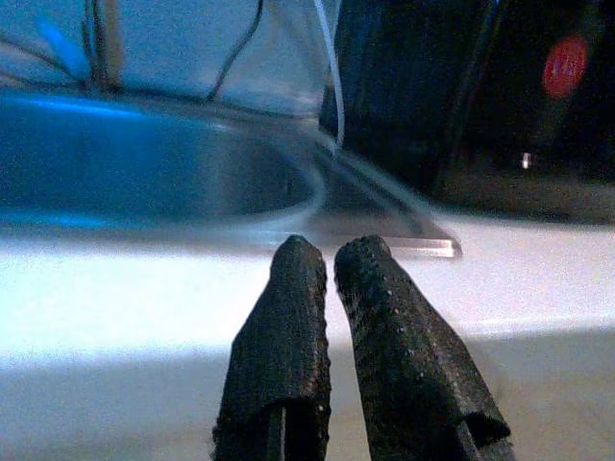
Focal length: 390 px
Question: the depth at the spot at pixel (428, 232)?
Answer: Approximately 0.256 m

Question: In terms of distance to the camera, which is greater: the spot at pixel (454, 267) or the spot at pixel (460, 203)?
Answer: The spot at pixel (460, 203)

Question: For the spot at pixel (107, 381) and the spot at pixel (48, 100), which is farther from the camera?
Answer: The spot at pixel (48, 100)

Question: How far is the spot at pixel (61, 98) from where the picture was taken?
Answer: Approximately 0.465 m

